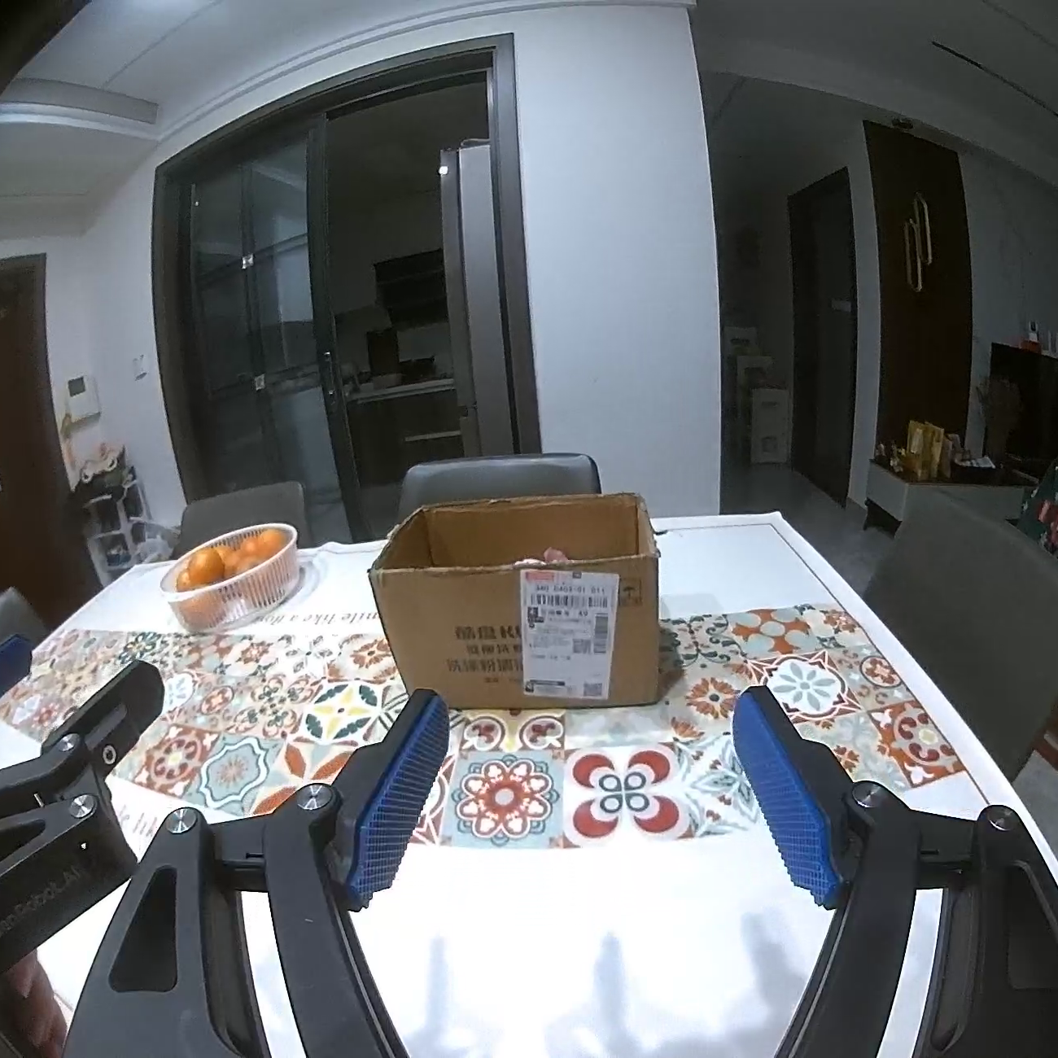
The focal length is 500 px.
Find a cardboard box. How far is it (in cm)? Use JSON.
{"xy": [484, 630], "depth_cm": 39.5}
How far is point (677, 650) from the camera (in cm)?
50.6
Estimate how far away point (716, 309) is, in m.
1.383
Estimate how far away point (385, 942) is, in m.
0.231
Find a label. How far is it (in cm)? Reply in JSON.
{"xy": [570, 608], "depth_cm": 38.4}
